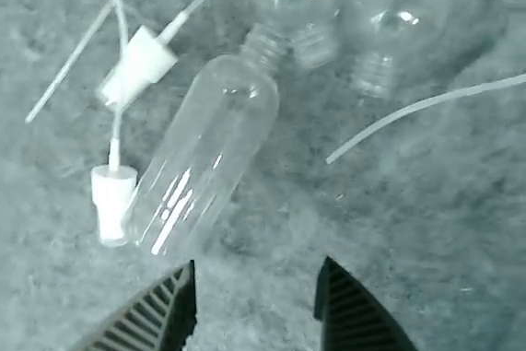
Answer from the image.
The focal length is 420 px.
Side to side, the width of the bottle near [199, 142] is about 1.6 inches.
